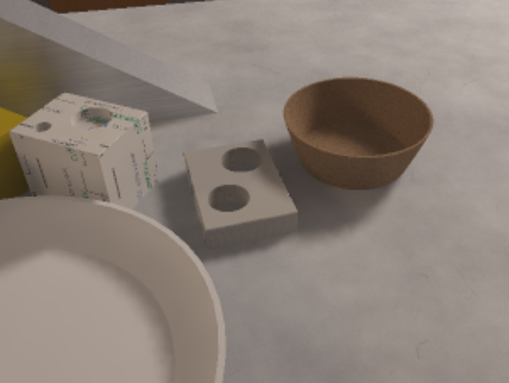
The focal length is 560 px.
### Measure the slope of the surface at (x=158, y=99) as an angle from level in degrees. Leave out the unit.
89

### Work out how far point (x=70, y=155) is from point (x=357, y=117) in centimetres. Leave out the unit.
20.7

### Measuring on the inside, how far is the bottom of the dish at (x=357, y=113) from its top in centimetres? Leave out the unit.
3.1

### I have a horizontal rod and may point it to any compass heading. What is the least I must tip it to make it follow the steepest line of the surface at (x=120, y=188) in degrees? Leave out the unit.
90

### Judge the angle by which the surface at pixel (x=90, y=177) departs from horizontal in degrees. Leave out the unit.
90

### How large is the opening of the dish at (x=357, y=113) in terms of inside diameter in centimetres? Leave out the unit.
9.5

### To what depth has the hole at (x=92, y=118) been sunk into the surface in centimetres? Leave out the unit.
0.6

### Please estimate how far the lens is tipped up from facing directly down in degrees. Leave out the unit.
50

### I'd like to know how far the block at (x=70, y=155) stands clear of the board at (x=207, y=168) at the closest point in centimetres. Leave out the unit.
1.9

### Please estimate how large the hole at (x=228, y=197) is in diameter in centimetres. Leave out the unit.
2.5

